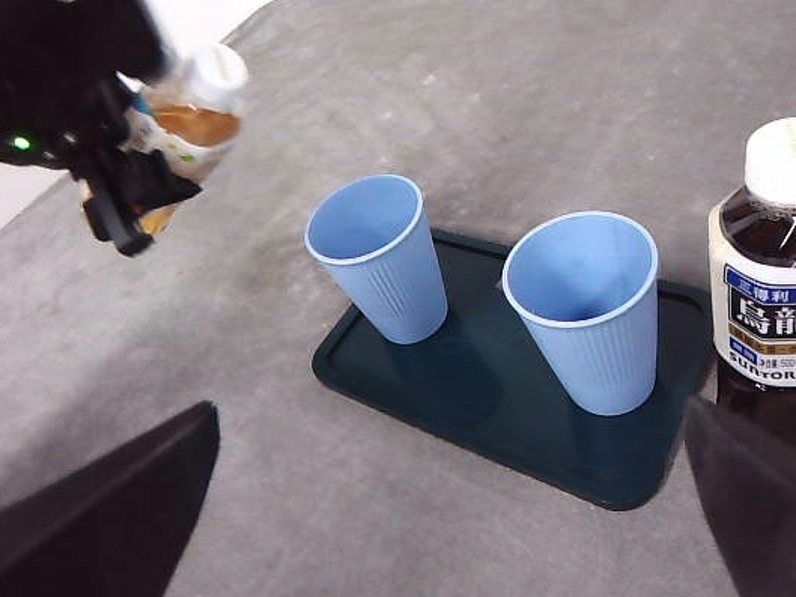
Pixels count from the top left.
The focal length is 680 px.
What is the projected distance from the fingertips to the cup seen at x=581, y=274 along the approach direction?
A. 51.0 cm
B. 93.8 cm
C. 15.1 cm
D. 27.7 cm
D
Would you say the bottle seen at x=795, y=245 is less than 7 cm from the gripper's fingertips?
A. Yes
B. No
B
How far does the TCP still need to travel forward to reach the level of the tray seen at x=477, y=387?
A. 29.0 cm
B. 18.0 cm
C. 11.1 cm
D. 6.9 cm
A
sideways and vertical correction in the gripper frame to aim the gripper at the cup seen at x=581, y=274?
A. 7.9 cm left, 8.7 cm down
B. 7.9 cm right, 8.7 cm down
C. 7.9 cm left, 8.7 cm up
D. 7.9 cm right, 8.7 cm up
B
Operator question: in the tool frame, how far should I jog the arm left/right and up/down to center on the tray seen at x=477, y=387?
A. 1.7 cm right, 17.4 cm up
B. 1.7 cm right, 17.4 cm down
B
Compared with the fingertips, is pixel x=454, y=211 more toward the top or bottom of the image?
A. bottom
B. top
B
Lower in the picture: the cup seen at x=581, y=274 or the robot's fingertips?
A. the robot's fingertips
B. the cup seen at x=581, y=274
A
